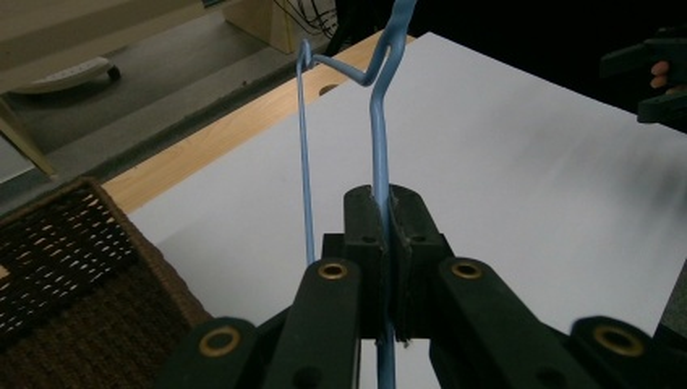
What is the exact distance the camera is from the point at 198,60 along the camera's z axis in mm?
1734

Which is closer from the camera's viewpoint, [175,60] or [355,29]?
[355,29]

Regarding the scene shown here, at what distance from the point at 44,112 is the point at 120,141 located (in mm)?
448

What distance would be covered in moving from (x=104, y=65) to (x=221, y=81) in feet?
1.669

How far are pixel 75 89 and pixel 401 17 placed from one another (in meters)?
1.990

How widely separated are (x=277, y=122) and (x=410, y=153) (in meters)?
0.200

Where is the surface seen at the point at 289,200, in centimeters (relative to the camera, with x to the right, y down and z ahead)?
(-6.7, 0.7, 43.2)

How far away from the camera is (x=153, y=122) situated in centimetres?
145.4

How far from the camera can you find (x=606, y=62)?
0.384 meters

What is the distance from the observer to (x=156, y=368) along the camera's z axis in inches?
12.15

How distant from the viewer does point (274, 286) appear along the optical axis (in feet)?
1.189

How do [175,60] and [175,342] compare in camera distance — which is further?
[175,60]

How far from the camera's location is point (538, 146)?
0.483 metres

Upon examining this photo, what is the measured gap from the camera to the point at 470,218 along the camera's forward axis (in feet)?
1.353

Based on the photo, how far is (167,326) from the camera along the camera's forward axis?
33.2 cm

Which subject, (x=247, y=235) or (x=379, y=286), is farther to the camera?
(x=247, y=235)

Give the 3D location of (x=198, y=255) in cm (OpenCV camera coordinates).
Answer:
(-16.0, 6.7, 38.6)
